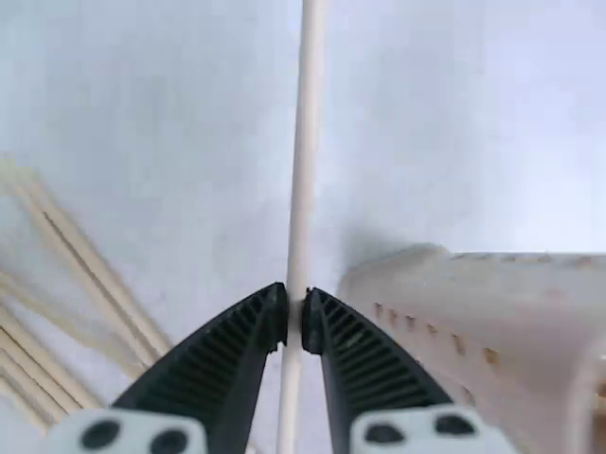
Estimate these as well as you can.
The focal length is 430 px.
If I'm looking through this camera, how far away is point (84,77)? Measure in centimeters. 19.6
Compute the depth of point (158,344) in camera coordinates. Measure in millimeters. 208
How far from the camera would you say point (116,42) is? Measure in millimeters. 198
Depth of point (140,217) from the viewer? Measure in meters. 0.205
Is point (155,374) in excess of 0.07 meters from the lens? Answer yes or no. yes
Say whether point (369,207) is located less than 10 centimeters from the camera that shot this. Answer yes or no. no
